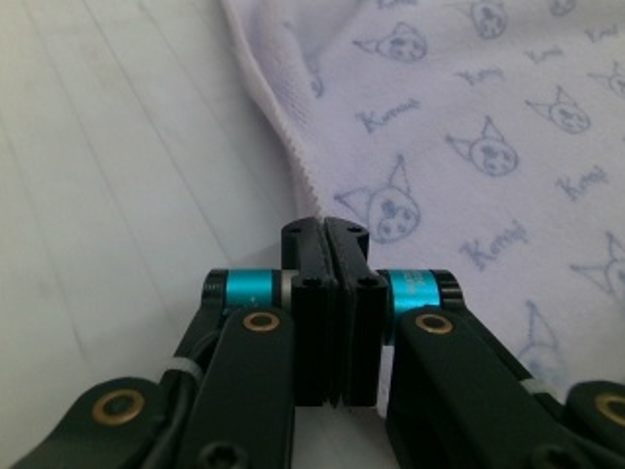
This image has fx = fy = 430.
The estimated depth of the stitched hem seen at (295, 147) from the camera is twelve centimetres.
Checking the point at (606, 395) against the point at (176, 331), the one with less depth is the point at (606, 395).
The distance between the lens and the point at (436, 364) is six centimetres.
